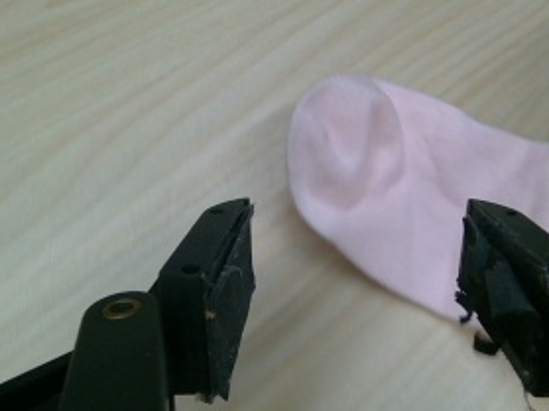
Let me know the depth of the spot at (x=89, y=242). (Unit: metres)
0.158
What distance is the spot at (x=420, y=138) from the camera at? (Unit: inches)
6.8
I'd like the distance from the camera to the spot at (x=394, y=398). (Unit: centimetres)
14.5
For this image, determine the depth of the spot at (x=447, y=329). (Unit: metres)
0.154
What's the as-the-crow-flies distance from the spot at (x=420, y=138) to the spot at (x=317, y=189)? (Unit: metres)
0.050
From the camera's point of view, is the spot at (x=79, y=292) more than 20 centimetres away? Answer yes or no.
no
